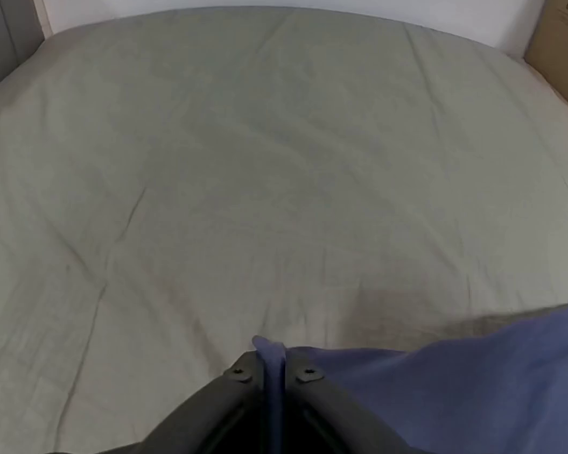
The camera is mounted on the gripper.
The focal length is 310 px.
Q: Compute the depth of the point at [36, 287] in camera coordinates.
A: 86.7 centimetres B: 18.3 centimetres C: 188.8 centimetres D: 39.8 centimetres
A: B: 18.3 centimetres
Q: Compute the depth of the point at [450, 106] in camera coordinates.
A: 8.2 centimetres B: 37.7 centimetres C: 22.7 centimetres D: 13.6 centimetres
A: B: 37.7 centimetres
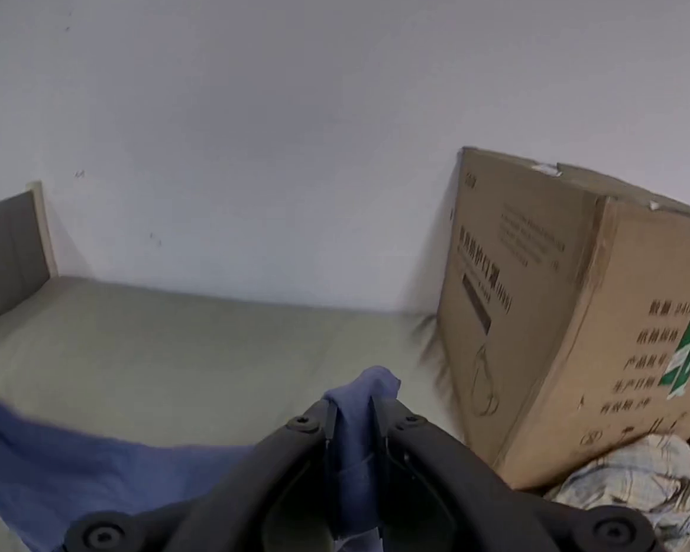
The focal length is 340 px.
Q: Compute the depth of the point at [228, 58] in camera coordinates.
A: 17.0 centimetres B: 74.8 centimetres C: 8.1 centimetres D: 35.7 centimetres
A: B: 74.8 centimetres
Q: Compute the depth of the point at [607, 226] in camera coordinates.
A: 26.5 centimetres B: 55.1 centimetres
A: A: 26.5 centimetres
